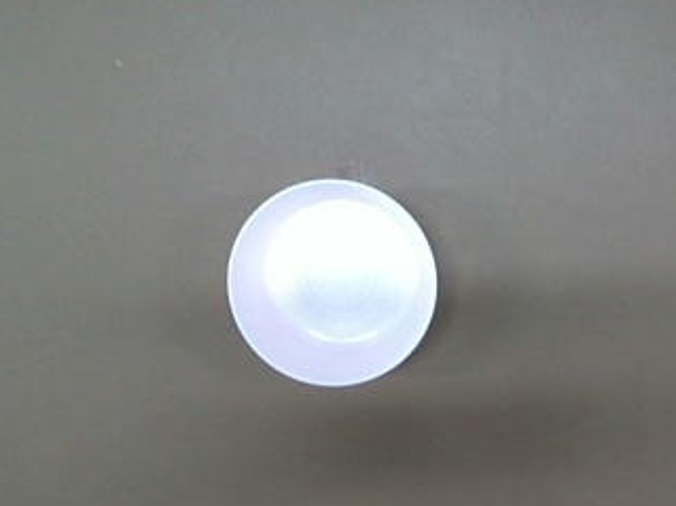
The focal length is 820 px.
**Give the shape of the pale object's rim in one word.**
Circular

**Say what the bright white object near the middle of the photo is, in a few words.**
A white bowl

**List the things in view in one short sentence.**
There is a white bowl on a plain grey-brown surface.

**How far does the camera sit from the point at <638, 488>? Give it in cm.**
50.1 cm.

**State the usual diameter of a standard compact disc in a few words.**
About 12 centimetres

